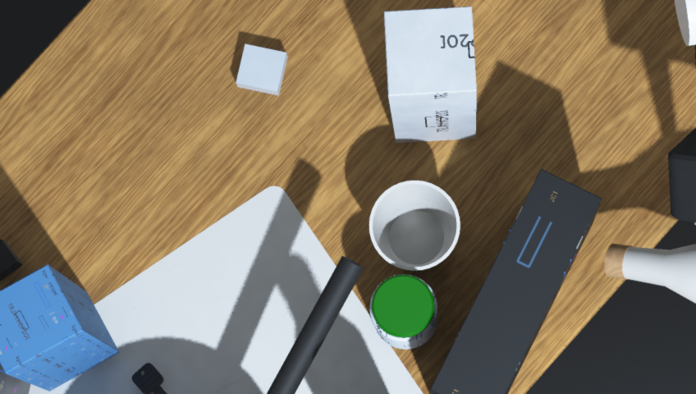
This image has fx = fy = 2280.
Checking: how far is the block located at <262, 70> from my camera right now (m)?
Around 2.14 m.
What's the z-distance of the jar located at <404, 311> from the camera (m)?
Around 2.02 m.
Find the depth of the box located at <431, 74>. Report lengths in m.
Around 1.93 m.
Tell me the distance from the viewpoint to the key located at <148, 380>. Report lengths in m.
Around 2.12 m.
